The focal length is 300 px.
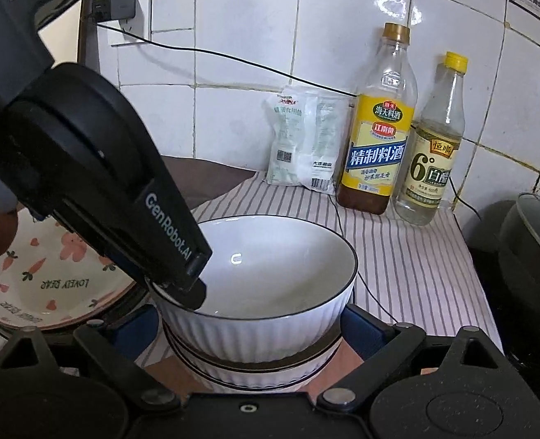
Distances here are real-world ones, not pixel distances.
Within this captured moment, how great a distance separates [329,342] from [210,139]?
0.427 m

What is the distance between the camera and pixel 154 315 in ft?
0.385

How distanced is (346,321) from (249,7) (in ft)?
1.377

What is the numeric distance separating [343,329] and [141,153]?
0.105 m

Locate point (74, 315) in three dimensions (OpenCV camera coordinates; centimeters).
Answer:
(-15.6, 7.5, 20.0)

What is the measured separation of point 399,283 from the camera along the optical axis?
310 mm

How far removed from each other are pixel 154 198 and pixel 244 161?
0.429 metres

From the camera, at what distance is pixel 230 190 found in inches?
16.95

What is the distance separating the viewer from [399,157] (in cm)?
36.9

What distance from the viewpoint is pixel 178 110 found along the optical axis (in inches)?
18.57

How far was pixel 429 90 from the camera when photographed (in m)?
0.367

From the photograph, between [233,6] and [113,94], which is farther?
[233,6]

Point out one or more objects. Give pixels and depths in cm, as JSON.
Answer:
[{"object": "top white ribbed bowl", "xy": [265, 283], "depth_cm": 18.3}]

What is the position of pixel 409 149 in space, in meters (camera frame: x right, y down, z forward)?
(0.205, -0.104, 0.410)

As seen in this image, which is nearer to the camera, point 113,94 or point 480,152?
point 113,94

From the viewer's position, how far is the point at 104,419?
0.137 feet

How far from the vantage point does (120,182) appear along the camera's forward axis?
6.8 centimetres

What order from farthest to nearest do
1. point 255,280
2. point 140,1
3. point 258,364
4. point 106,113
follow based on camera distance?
point 140,1
point 255,280
point 258,364
point 106,113
